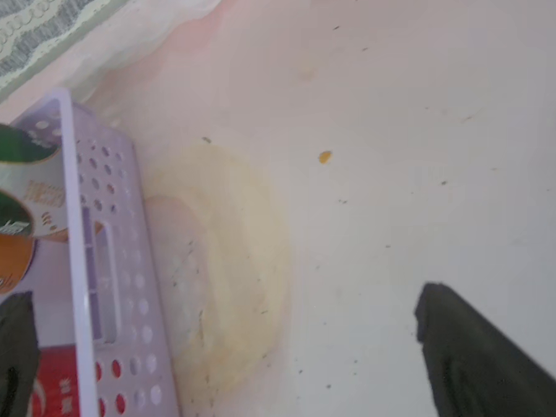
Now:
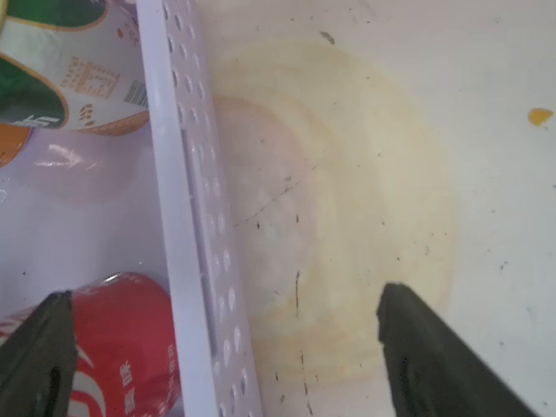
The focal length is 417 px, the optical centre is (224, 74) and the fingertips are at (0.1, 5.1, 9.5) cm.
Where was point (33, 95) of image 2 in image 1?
[5, 206]
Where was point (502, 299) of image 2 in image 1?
[321, 289]
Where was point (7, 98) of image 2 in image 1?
out of view
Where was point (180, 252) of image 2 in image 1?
[78, 282]
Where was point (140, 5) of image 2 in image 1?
[63, 142]
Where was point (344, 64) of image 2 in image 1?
[217, 154]
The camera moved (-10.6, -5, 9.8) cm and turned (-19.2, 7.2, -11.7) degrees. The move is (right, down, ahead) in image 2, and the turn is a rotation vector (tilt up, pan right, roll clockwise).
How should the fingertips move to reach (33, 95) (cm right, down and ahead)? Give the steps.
Same point in image 1: (5, 206)
Lens distortion: small
With the camera's turn undone = (5, 206) rotated by (19.2, -7.2, 11.7) degrees = (-68, 13)
Parallax in x = -68 - 33 = -101 px
Pixels from centre = -68 - 224 = -292 px
Depth = (focal length × move right - pixels from centre × move ahead) / parallax = (417 × (-10.6) - (-292) × 9.8) / (-101) = (-4420.2 - (-2861.6)) / (-101) = -1558.6 / (-101) = 15.4 cm
Right of the camera = (x - centre x) × depth / focal length = (33 - 224) × 15.4 / 417 = -7.1 cm
Down from the camera = (y - centre y) × depth / focal length = (95 - 74) × 15.4 / 417 = 0.8 cm
Offset = (right, down, depth) - fingertips = (-7.1, 0.8, 15.4) - (0.1, 5.1, 9.5) = (-7.2, -4.3, 5.9) cm
If I closed now, would that point be between the fingertips? no
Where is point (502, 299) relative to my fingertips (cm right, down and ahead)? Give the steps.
Same point in image 1: (321, 289)
Lens distortion: small
With the camera's turn undone = (321, 289) rotated by (19.2, -7.2, 11.7) degrees = (233, 140)
Parallax in x = 233 - 502 = -269 px
Pixels from centre = 233 - 224 = 9 px
Depth = (focal length × move right - pixels from centre × move ahead) / parallax = (417 × (-10.6) - 9 × 9.8) / (-269) = (-4420.2 - 88.2) / (-269) = -4508.4 / (-269) = 16.8 cm
Right of the camera ≈ 11.2 cm
Down from the camera ≈ 8.5 cm
Offset = (right, down, depth) - fingertips = (11.2, 8.5, 16.8) - (0.1, 5.1, 9.5) = (11.1, 3.4, 7.3) cm
If I closed now, would that point be between the fingertips? no
